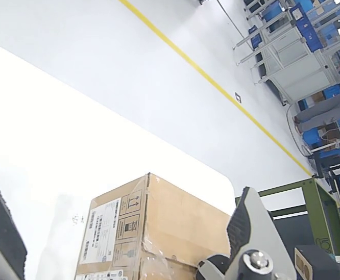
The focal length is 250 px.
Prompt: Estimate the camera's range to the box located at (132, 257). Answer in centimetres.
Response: approx. 29.6 cm

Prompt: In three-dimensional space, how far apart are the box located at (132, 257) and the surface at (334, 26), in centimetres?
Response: approx. 526.8 cm

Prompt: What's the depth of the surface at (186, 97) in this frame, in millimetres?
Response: approx. 2302 mm

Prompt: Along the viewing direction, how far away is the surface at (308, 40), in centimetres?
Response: approx. 386.5 cm

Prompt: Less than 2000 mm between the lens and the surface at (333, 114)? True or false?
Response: false

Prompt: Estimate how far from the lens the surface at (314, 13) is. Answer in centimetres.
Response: approx. 455.4 cm

